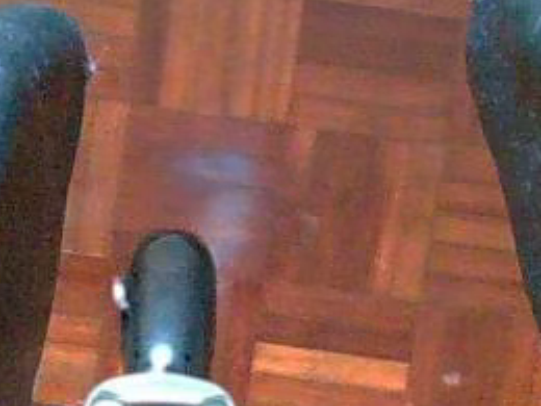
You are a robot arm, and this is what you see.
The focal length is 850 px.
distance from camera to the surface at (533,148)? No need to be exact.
approximately 8 centimeters
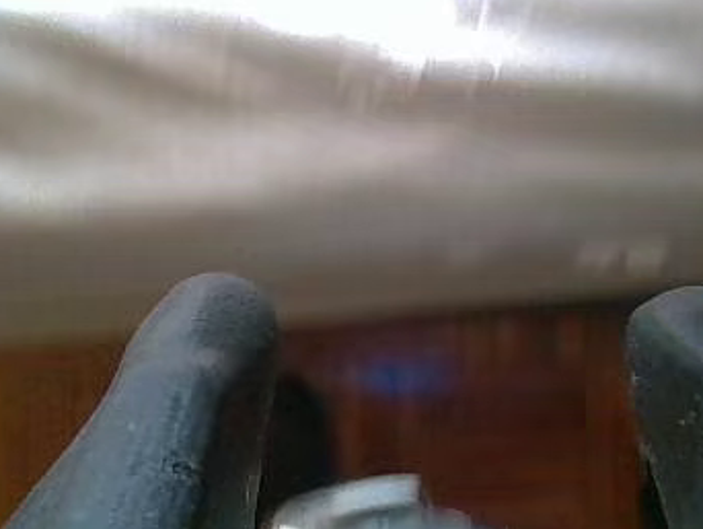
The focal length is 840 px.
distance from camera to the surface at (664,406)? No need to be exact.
approximately 9 centimeters
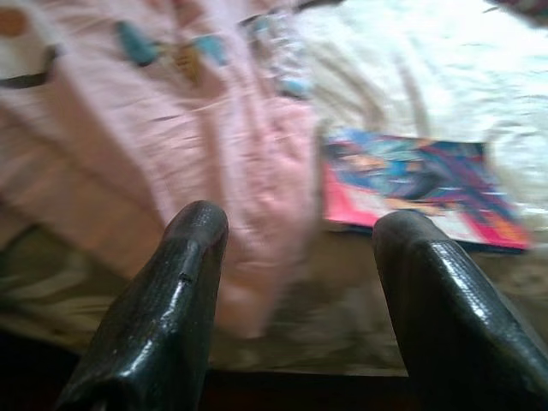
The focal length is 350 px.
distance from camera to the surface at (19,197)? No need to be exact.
approximately 26 centimeters
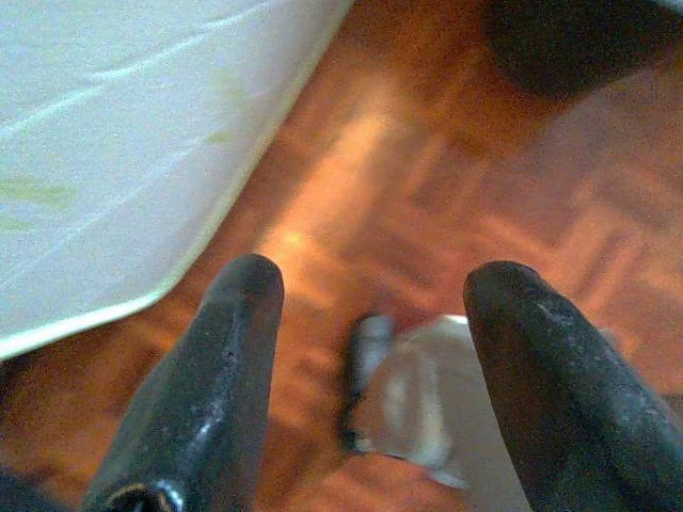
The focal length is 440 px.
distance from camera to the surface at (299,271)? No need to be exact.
approximately 65 centimeters
